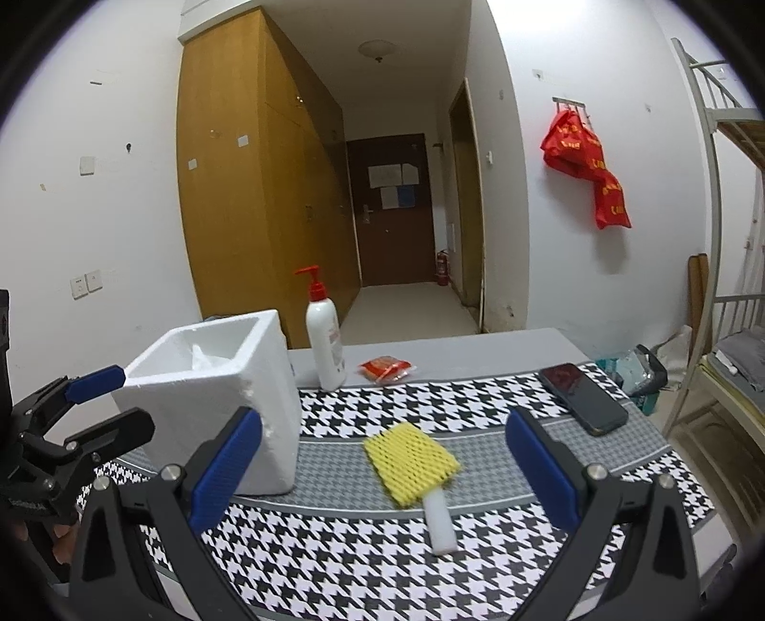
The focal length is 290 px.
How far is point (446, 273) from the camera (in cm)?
374.7
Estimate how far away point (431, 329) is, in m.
2.53
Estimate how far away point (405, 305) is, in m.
3.22
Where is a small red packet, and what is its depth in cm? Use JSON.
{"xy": [385, 370], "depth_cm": 47.0}
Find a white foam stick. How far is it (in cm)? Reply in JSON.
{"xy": [440, 520], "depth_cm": 22.3}
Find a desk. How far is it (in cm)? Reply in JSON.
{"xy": [502, 563], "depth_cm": 17.4}
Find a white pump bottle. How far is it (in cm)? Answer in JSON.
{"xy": [325, 339], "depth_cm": 43.8}
